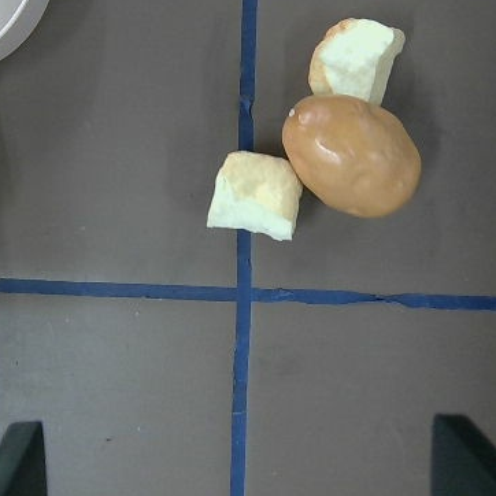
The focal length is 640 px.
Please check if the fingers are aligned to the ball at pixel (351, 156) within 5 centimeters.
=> no
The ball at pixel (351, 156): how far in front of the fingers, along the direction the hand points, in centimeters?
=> 18.7
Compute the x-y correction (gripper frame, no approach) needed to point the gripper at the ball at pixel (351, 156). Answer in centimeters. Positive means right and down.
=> [7.5, -6.3]
